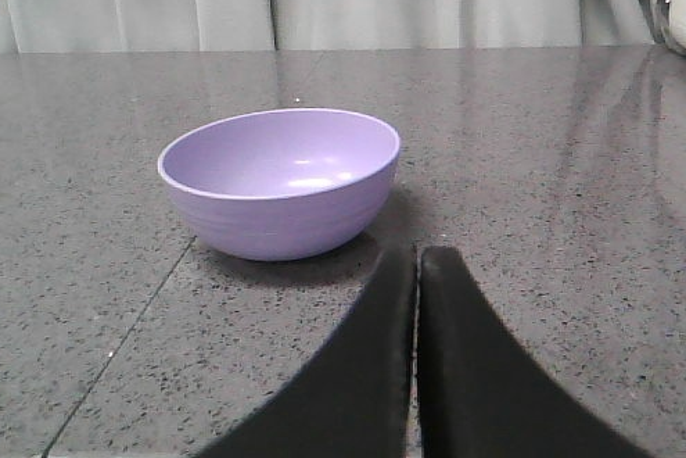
left or right from the jaws to the lavender bowl near <280, 183> = left
fingers to the lavender bowl near <280, 183> forward along the approach axis (centimetres) = 30
